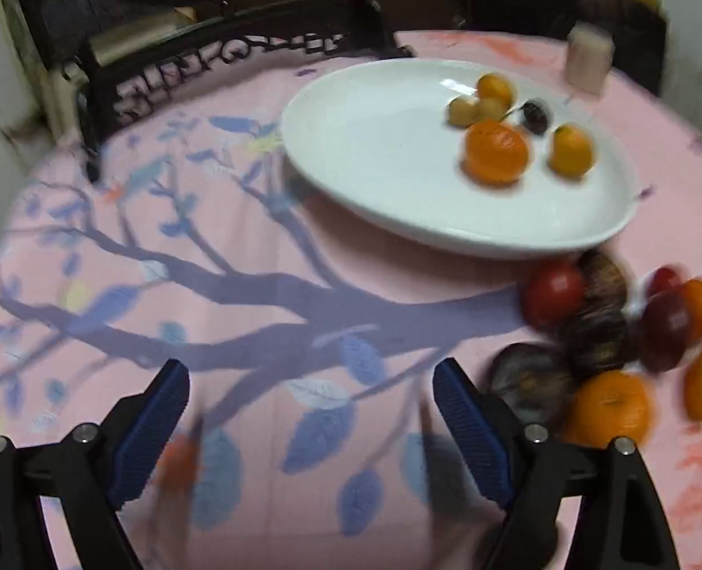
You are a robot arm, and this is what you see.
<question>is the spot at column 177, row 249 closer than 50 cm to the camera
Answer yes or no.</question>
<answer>Yes</answer>
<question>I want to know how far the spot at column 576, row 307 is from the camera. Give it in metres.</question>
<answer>The spot at column 576, row 307 sits about 0.136 m away.</answer>
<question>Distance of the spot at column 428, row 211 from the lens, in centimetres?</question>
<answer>Estimated at 19.5 cm.</answer>
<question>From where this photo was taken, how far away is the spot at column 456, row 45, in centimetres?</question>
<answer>About 42.1 cm from the camera.</answer>
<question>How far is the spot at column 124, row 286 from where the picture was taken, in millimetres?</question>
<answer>Around 180 mm.</answer>
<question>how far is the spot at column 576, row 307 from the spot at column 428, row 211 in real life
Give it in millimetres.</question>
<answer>Approximately 98 mm.</answer>
